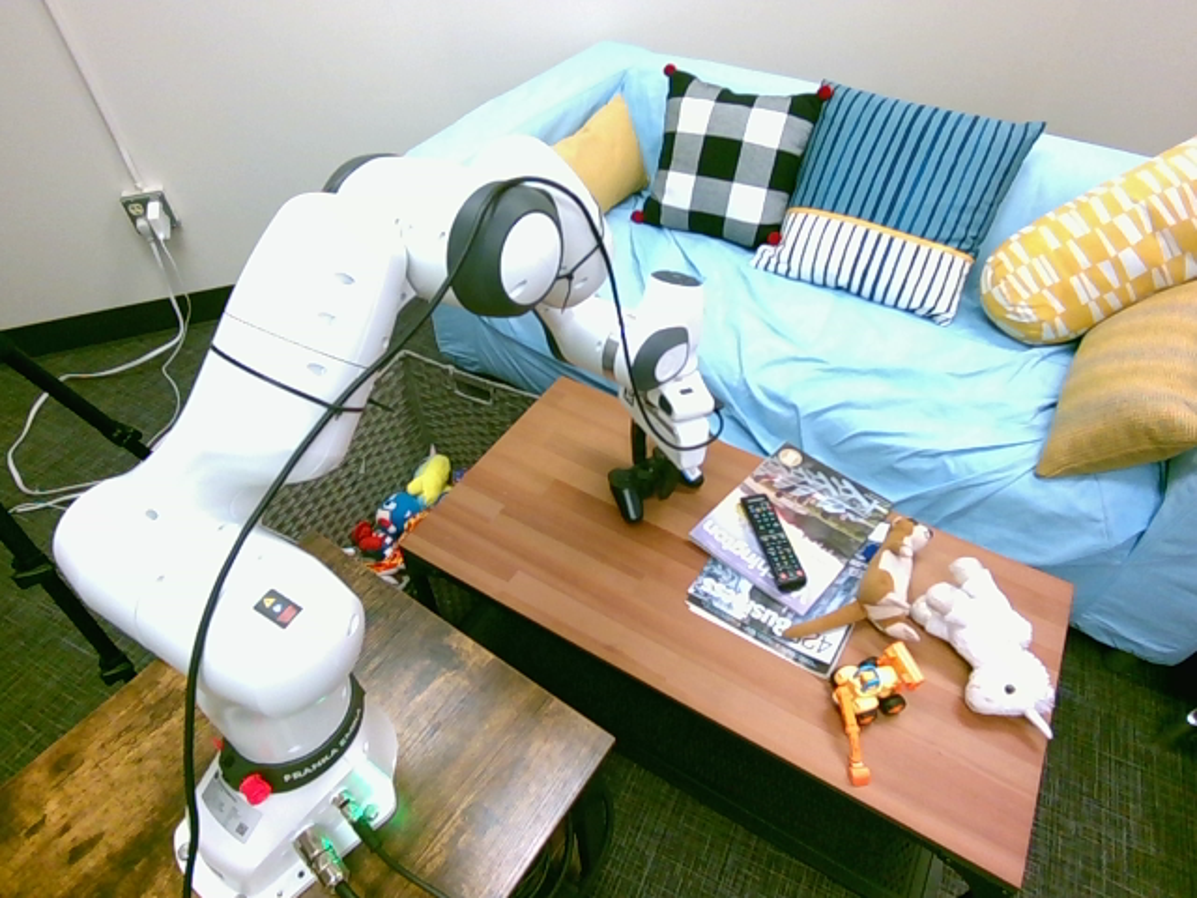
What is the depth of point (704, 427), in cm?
106.7
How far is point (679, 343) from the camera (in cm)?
97.0
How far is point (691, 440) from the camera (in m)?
1.06
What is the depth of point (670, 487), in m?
1.17
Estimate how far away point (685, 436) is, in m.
1.06
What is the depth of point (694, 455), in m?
1.08
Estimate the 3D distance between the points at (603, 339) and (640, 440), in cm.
28.3
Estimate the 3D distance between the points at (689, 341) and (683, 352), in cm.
1.7
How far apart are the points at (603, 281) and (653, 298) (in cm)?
24.6
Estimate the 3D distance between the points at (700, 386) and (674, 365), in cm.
10.3
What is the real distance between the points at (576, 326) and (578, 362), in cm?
4.8
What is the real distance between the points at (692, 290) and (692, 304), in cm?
1.7
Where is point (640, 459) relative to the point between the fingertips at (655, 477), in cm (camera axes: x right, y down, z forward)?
-2.3, -3.0, 1.9
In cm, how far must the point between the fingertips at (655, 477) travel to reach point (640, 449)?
5.1
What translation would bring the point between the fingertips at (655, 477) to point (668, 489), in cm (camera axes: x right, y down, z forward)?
1.7, 1.5, -4.9
